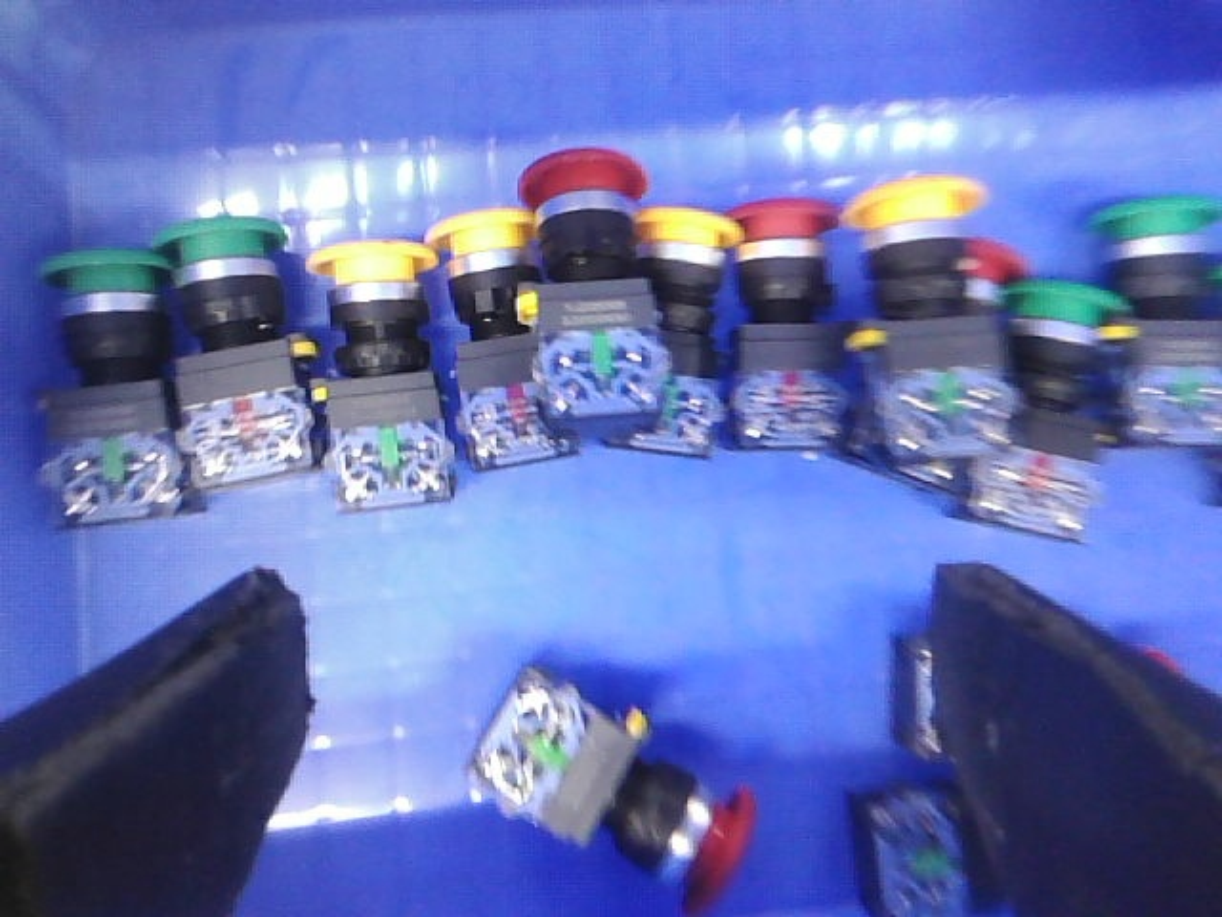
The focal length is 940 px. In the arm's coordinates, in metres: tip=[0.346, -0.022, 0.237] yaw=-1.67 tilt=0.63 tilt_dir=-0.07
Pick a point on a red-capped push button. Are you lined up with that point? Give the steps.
Red-capped push button: pixel (611, 776)
Going straight down, the gripper lands at: (601, 684)
Gap right in the picture ~ 0.003 m
Gap up in the picture ~ -0.024 m
Picture right, in the arm's axes = (cos(yaw), sin(yaw)) = (cos(-1.67), sin(-1.67)) = (-0.099, -0.995)
Picture up, in the arm's axes = (-sin(yaw), cos(yaw)) = (0.995, -0.099)
Move = gap right * picture right + gap up * picture up = 0.003 * (-0.099, -0.995) + (-0.024) * (0.995, -0.099) = (-0.024, -0.001) m
Goal = tip + move = (0.346, -0.022) + (-0.024, -0.001) = (0.322, -0.023) m
Distance to move = sqrt((-0.024)**2 + (-0.001)**2) = 0.024 m
Lined up (within 0.02 m)? 0.024 >= 0.02, so no
